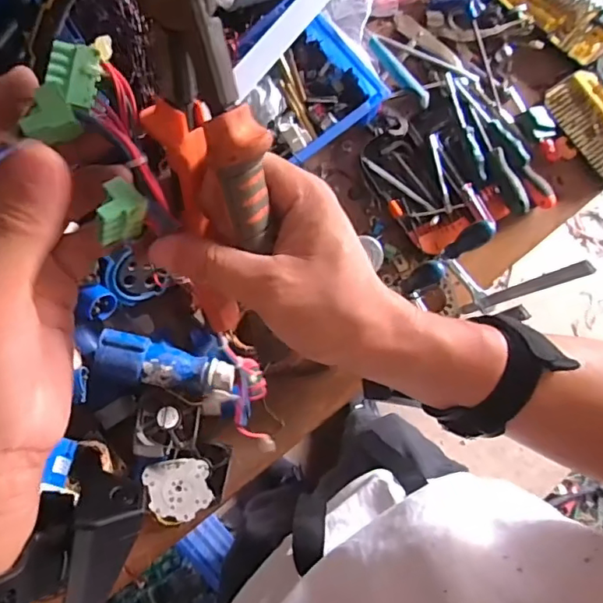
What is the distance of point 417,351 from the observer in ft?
0.82

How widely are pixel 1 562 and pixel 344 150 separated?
787mm

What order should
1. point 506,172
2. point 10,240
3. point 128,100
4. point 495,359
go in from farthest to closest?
point 506,172 > point 495,359 > point 128,100 > point 10,240

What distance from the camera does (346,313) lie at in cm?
23.0

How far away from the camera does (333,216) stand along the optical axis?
0.774 feet

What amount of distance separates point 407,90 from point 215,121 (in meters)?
0.75

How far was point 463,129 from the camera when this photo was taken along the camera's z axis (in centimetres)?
86.4

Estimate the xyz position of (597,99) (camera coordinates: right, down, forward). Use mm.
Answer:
(497, -342, 902)

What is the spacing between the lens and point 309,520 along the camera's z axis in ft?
1.73

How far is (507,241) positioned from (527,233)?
4.2cm

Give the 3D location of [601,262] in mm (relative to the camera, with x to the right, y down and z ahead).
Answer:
(945, -124, 1702)

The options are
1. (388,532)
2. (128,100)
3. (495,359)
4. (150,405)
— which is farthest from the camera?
(150,405)

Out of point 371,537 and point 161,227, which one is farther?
point 371,537

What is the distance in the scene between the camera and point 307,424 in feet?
2.65

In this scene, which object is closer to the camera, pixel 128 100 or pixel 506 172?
pixel 128 100

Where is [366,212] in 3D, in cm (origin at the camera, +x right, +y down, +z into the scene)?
(10.3, -14.4, 85.3)

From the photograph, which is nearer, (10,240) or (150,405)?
(10,240)

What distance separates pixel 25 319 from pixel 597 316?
174.4 cm

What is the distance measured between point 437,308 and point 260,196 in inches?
26.74

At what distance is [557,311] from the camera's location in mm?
1607

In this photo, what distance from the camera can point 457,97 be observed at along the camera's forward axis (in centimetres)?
87.6

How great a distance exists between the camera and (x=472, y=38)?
899mm

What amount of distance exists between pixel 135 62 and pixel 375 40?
1.316ft
